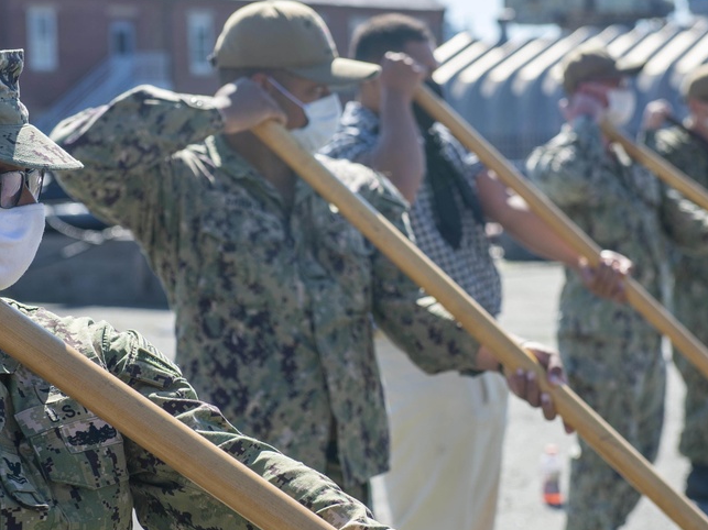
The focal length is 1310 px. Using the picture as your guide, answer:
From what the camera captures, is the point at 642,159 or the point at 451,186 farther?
the point at 642,159

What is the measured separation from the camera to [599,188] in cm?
517

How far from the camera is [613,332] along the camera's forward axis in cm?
504

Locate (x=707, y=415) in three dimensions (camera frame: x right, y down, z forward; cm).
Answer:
(174, 74, 646)

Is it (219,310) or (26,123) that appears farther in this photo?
(219,310)

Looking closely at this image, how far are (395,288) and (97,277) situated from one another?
11.3 m

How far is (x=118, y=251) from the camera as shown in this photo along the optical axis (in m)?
14.4

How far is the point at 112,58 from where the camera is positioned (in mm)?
38455

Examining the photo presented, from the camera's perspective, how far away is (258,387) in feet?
10.4

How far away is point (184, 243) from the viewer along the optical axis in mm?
3222

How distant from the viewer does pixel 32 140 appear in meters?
2.00

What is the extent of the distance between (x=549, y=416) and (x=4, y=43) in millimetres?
35394

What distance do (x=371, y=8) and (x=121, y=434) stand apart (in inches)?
1614

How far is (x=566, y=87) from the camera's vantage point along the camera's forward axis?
5549 millimetres

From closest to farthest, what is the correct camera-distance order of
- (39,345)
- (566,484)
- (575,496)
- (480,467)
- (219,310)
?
(39,345) → (219,310) → (480,467) → (575,496) → (566,484)

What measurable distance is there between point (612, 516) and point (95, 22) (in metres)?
35.2

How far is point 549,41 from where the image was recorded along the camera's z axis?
1135 inches

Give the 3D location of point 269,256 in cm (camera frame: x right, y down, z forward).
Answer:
(-21, -2, 321)

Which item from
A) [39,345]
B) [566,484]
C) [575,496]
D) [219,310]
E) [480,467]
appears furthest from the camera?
[566,484]

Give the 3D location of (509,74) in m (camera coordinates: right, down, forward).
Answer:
(3.14, -3.86, 26.65)

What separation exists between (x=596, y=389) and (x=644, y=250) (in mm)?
656

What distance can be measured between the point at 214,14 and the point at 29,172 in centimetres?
3858

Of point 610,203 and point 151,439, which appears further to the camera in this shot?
point 610,203
